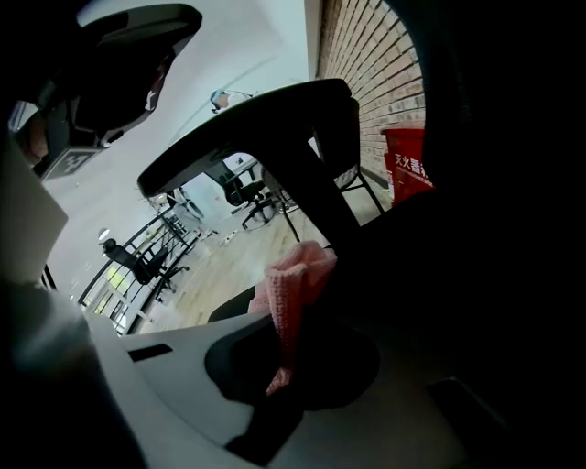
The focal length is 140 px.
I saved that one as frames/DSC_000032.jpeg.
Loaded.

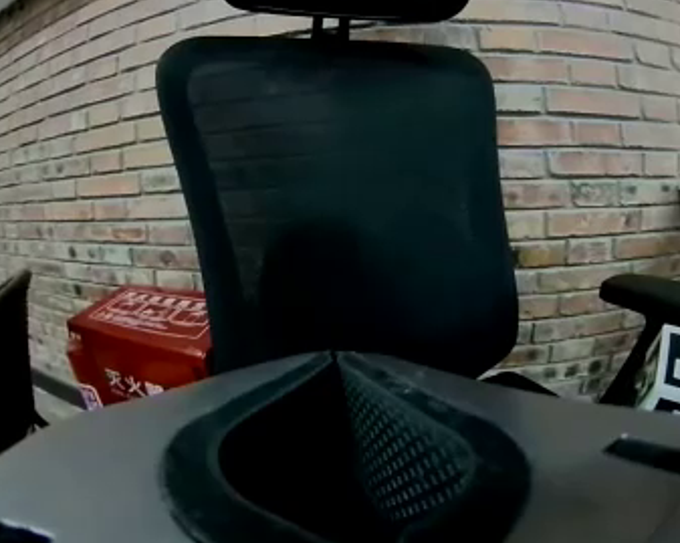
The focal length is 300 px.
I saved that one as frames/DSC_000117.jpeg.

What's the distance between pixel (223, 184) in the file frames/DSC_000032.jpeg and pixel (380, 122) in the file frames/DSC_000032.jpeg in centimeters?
164.8
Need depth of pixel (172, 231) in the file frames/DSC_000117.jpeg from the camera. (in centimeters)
64.3
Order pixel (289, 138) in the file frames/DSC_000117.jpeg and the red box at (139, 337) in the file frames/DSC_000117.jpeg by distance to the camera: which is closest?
pixel (289, 138) in the file frames/DSC_000117.jpeg
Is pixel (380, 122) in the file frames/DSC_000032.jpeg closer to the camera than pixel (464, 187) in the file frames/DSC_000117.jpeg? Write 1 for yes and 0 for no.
0
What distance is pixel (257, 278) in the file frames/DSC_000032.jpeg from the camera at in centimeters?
92.1
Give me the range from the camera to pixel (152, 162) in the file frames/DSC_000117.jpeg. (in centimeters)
58.9
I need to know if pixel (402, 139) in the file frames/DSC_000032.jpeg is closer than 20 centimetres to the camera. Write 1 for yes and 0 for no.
0
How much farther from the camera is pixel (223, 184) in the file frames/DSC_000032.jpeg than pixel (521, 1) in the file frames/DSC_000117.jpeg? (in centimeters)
112.2
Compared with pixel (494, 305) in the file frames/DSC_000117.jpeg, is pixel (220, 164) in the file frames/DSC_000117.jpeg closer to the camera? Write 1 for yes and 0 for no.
1
